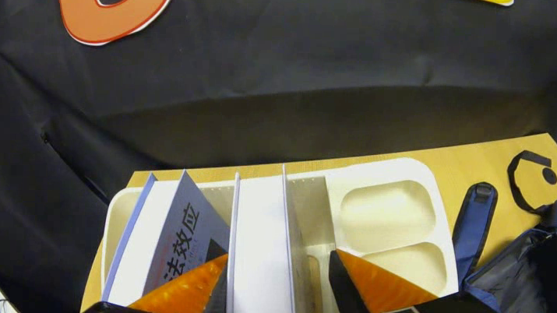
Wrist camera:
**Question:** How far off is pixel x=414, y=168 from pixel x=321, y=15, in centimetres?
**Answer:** 25.4cm

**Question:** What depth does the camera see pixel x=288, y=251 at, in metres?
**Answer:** 0.126m

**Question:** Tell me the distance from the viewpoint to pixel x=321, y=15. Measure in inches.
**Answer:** 11.2in

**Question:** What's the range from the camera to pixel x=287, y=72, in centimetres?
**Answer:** 35.3cm

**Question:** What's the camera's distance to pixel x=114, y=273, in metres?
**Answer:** 0.111m

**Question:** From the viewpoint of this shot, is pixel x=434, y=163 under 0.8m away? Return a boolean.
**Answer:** true

